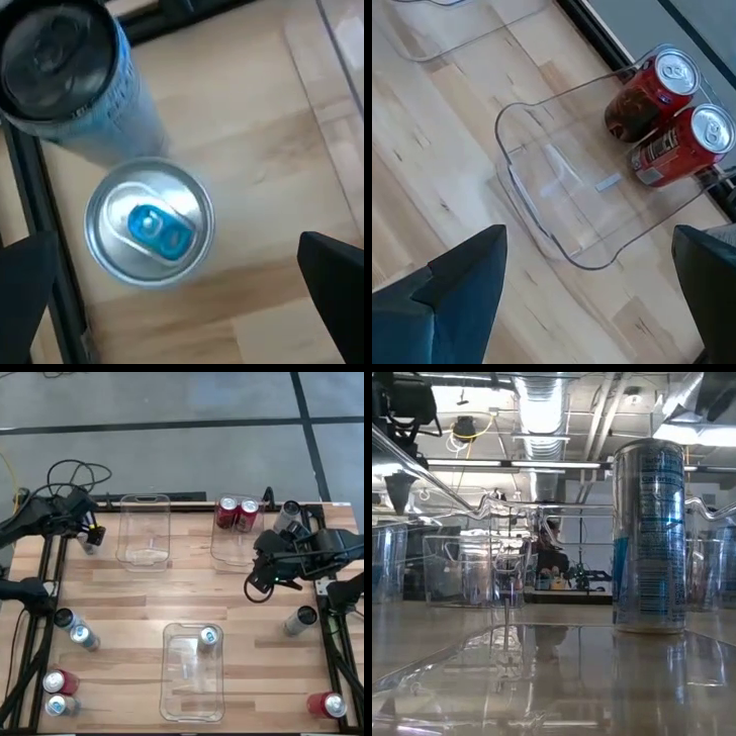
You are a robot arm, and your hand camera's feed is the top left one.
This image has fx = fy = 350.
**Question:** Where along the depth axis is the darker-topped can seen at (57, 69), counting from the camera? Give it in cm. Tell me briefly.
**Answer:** I'd estimate 12 centimetres.

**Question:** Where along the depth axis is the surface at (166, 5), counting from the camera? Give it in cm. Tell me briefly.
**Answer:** I'd estimate 27 centimetres.

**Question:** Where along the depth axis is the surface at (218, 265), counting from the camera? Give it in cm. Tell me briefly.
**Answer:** I'd estimate 27 centimetres.

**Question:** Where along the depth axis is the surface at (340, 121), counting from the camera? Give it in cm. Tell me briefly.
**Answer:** I'd estimate 27 centimetres.

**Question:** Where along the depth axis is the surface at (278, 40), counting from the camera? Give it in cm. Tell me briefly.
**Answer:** I'd estimate 28 centimetres.

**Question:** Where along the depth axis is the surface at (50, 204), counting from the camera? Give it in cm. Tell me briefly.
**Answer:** I'd estimate 27 centimetres.

